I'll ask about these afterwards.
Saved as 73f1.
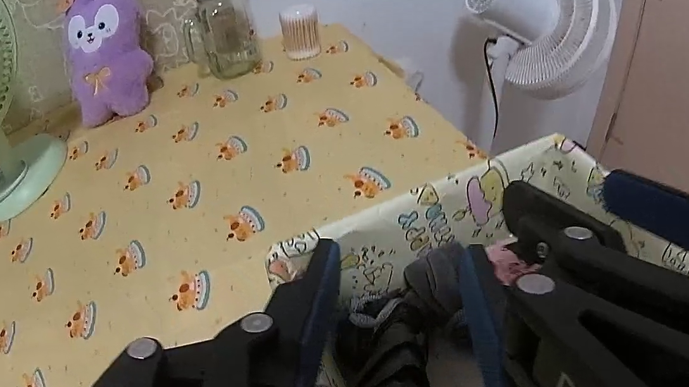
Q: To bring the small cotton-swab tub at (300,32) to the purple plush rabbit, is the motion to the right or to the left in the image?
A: left
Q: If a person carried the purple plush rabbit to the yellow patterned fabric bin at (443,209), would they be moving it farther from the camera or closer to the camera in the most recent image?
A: closer
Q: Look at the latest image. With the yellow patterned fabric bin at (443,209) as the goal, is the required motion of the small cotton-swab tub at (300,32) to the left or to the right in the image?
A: right
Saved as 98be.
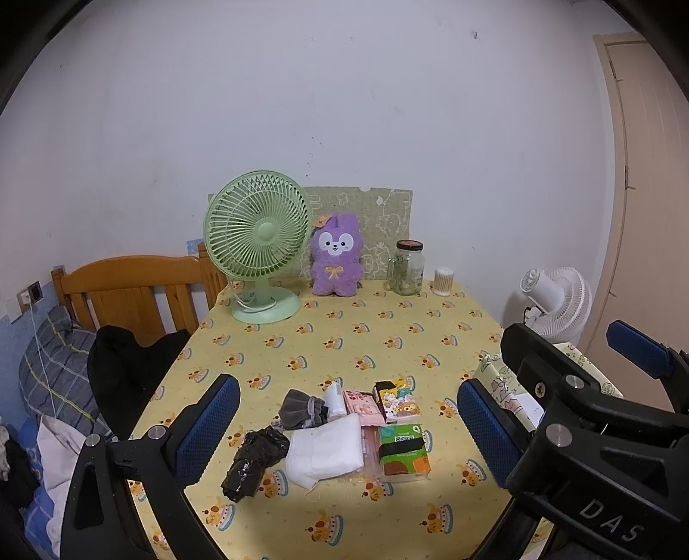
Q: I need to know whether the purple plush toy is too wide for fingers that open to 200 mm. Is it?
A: nope
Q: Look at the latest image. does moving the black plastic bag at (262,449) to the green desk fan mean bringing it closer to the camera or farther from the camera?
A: farther
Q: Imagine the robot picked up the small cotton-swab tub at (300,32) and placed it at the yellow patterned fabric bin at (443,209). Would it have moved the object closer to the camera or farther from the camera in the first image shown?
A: closer
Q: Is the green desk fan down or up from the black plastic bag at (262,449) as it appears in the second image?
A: up
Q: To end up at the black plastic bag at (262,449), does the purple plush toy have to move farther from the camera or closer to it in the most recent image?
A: closer
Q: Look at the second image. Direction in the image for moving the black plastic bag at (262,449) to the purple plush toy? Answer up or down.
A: up
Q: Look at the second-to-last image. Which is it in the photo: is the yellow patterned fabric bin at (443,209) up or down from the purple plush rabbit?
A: down
